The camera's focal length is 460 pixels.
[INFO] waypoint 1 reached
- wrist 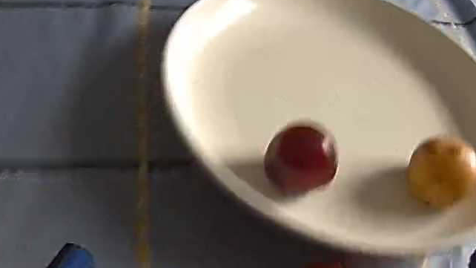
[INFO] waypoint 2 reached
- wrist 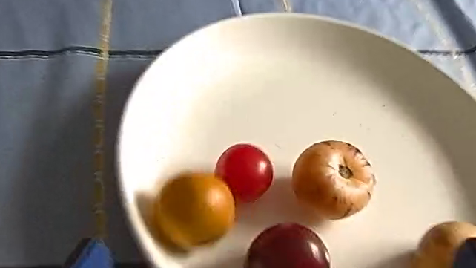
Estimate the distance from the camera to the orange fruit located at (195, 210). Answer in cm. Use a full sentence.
The depth of the orange fruit located at (195, 210) is 20.4cm.
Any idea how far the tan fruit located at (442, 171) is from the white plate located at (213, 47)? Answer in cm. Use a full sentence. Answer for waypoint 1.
In the real scene, the tan fruit located at (442, 171) and the white plate located at (213, 47) are separated by 17.4cm, point to point.
